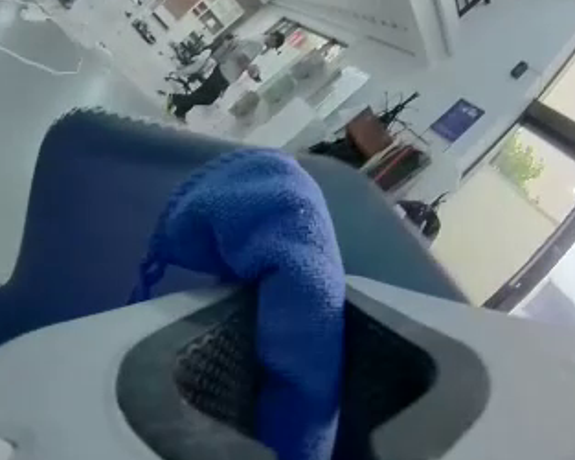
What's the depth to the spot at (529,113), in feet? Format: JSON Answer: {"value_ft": 6.3}
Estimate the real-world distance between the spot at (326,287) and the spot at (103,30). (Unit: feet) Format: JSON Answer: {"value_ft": 13.0}
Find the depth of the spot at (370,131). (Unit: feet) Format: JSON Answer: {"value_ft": 6.4}
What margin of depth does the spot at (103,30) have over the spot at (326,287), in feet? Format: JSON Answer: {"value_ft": 7.5}
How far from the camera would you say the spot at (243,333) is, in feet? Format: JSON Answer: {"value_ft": 0.4}
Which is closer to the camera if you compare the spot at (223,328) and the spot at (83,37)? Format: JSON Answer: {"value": "spot at (223,328)"}
